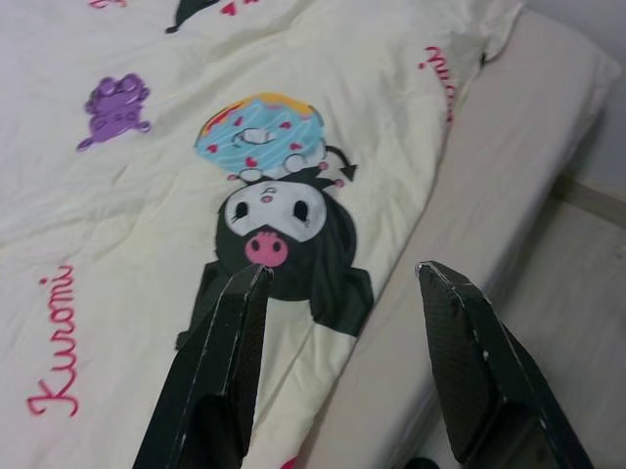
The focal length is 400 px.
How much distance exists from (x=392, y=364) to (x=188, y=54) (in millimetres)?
445

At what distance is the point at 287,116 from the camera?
1.493 ft

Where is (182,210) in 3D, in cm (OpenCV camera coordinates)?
(-13.7, -2.9, 41.0)

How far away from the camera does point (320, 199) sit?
42.0 cm

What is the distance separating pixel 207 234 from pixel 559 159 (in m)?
0.415

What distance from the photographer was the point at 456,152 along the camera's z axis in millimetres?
474

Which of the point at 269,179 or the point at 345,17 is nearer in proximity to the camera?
the point at 269,179

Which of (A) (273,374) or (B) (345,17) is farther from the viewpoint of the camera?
(B) (345,17)

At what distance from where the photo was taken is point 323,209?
417 mm

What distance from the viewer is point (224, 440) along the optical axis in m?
0.074

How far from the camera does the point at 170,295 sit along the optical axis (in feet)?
1.216

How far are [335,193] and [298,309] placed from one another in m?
0.131

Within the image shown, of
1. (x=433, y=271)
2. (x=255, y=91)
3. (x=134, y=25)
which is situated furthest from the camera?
(x=134, y=25)

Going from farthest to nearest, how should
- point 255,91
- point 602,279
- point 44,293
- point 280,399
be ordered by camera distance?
point 602,279 → point 255,91 → point 44,293 → point 280,399

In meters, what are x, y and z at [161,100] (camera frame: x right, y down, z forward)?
(-0.186, -0.167, 0.479)

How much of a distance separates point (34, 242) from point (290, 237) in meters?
0.265

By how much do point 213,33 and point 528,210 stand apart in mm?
445

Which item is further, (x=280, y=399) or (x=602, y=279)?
(x=602, y=279)

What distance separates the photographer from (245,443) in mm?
79

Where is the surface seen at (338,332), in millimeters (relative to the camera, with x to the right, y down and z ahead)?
(21, 89, 377)

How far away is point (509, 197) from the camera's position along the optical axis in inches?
17.69

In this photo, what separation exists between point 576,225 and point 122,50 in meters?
0.907

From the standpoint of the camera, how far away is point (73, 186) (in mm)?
437
